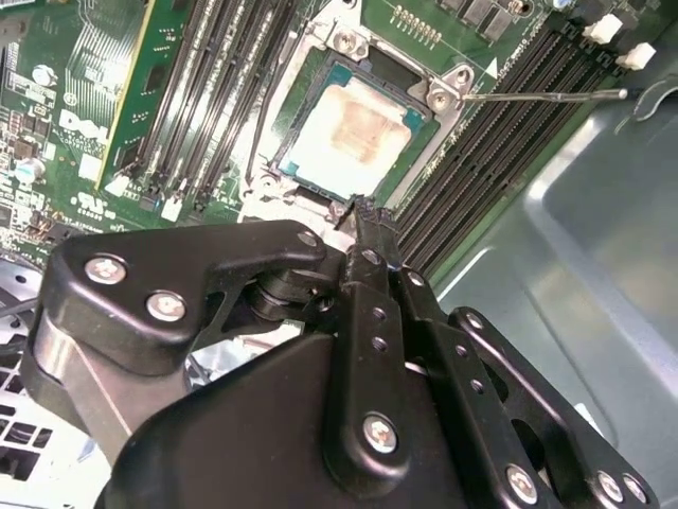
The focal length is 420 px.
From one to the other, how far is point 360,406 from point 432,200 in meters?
0.161

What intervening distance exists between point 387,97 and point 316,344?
12.6cm

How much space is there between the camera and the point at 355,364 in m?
0.074

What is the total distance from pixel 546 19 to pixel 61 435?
309 millimetres

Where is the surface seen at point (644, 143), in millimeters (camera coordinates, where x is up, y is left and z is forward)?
(44, -123, 166)

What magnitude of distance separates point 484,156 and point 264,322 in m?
0.140

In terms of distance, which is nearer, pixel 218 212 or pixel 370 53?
pixel 370 53

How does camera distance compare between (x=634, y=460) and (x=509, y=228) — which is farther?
(x=509, y=228)

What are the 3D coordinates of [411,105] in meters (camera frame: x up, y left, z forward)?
(0.063, -0.032, 0.179)

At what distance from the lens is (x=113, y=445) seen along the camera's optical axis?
62 millimetres

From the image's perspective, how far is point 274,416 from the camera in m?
0.064

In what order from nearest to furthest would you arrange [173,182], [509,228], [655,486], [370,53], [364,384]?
[364,384], [655,486], [370,53], [173,182], [509,228]

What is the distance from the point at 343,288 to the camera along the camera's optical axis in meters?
0.103

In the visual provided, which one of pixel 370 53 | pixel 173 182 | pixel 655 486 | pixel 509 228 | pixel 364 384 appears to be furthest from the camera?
pixel 509 228

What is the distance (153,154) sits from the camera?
0.604 ft

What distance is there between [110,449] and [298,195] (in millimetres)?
149

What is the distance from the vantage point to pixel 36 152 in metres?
0.184

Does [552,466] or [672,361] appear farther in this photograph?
[672,361]

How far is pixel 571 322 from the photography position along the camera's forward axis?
0.531 ft

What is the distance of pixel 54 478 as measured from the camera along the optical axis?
0.213 meters

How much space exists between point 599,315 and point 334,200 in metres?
0.120

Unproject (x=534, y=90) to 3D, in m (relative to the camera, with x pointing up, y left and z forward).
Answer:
(0.069, -0.085, 0.179)

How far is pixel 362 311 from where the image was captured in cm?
9.0
